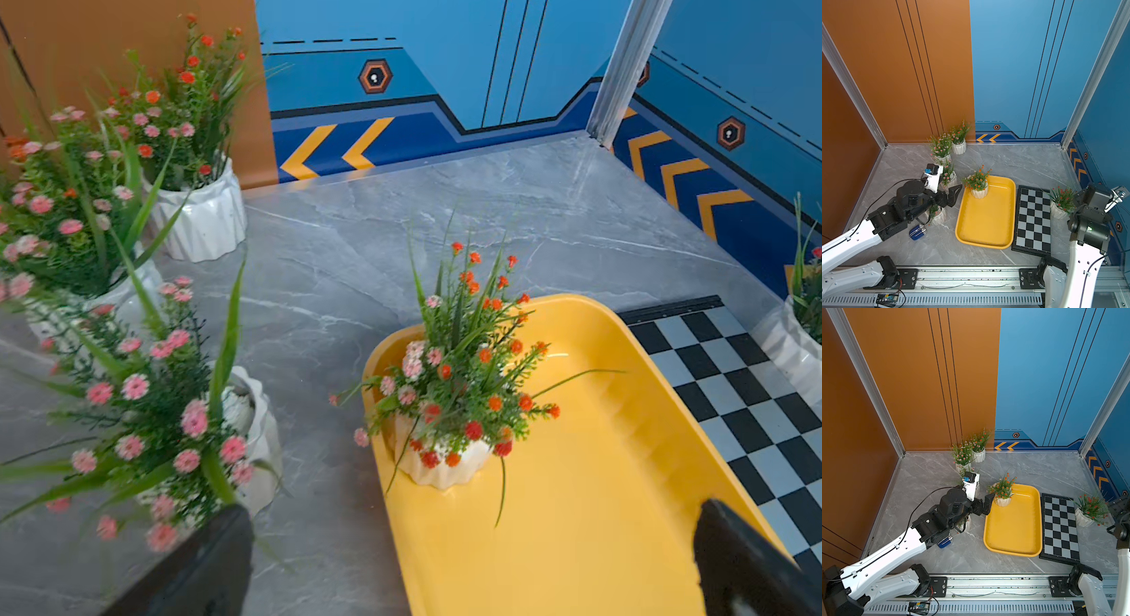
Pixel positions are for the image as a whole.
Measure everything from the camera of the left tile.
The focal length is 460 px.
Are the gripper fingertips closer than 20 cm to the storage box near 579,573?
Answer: no
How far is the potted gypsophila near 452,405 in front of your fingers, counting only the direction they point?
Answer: 13.1 cm
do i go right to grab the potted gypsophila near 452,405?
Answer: no
